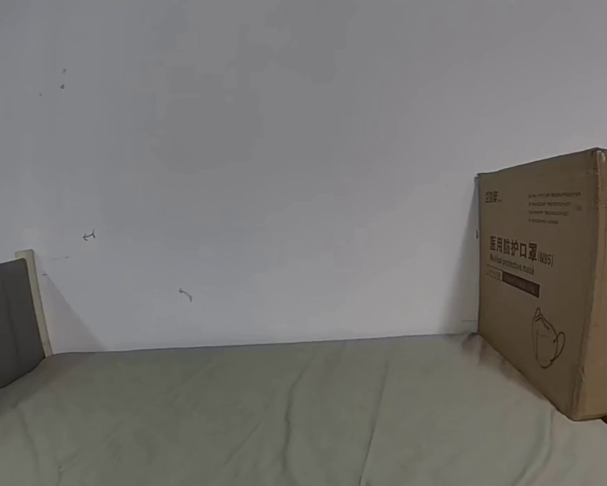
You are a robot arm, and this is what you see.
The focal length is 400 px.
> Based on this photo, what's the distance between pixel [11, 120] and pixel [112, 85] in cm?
around 45.9 cm
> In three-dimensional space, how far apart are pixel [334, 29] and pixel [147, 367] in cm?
around 113.1 cm
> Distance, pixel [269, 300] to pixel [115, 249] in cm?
around 54.0 cm
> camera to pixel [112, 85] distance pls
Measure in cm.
around 118.9 cm
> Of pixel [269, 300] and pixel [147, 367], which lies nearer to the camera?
pixel [147, 367]
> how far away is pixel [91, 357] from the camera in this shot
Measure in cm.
around 116.2 cm
